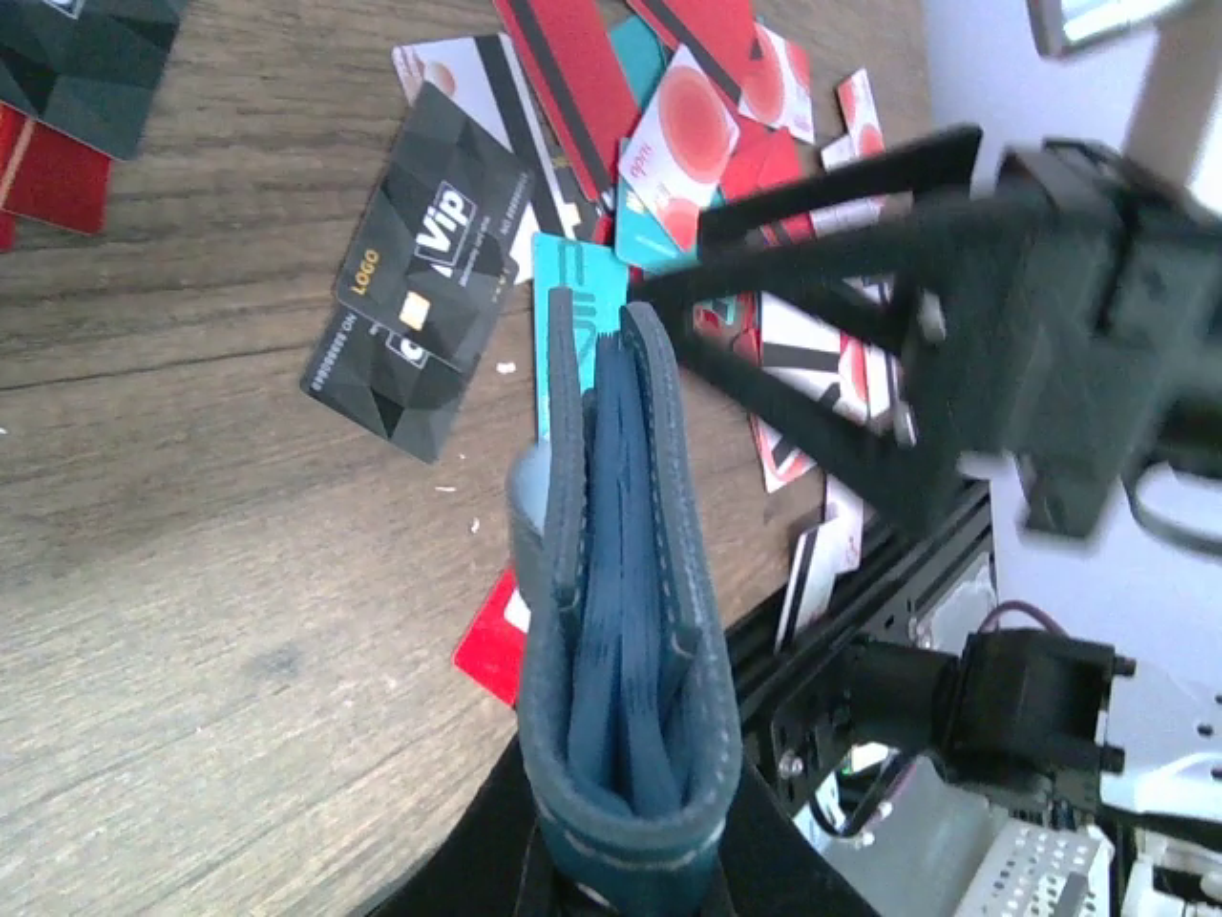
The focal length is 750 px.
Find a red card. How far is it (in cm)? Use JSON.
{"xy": [52, 180], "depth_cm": 17.8}
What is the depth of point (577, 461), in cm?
7.4
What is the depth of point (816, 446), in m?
0.159
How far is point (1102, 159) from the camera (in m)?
0.155
